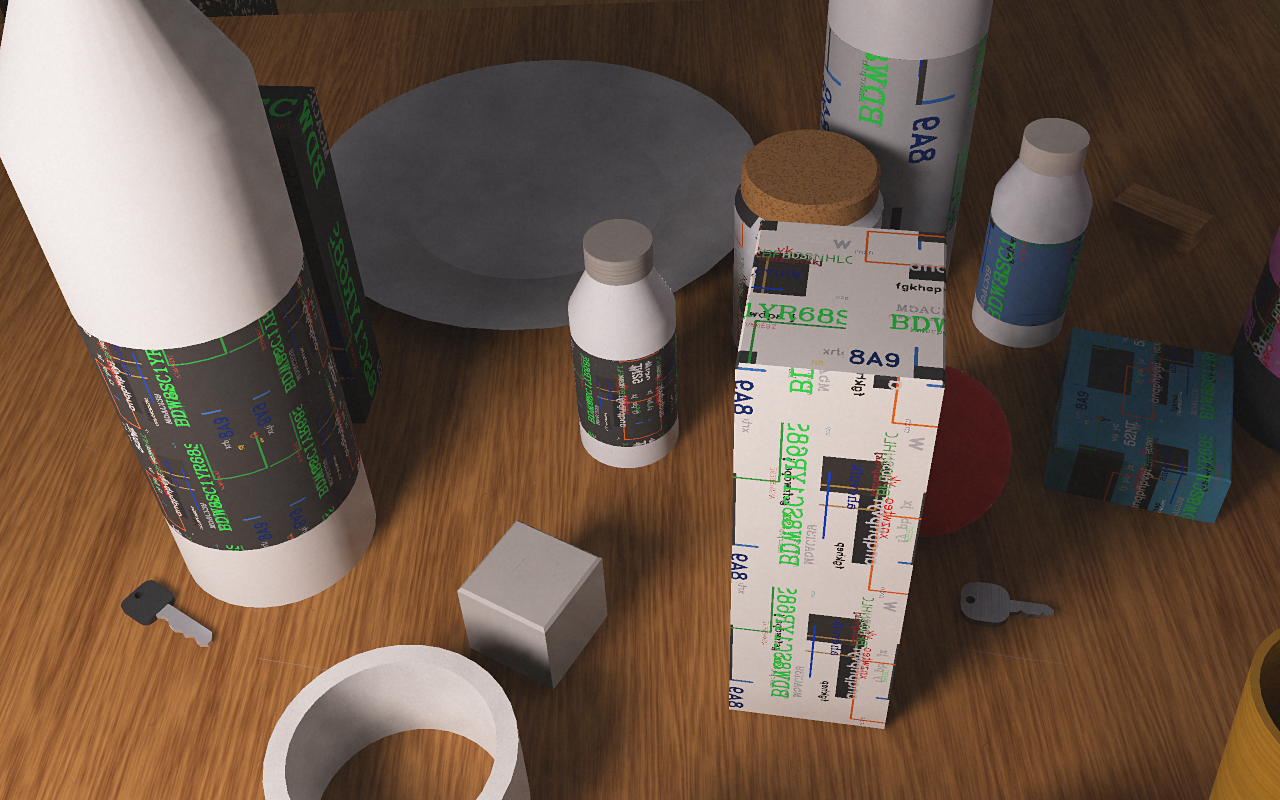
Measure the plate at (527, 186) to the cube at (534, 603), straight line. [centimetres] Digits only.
34.1

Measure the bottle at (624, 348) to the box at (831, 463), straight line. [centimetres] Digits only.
17.4

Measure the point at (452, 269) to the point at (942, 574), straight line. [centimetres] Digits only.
32.3

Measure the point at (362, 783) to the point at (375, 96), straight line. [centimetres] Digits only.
51.0

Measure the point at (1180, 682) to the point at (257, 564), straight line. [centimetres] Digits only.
38.7

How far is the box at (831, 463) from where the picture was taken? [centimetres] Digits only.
41.8

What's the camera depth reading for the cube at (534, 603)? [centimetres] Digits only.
52.0

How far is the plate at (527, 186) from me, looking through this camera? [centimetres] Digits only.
78.8

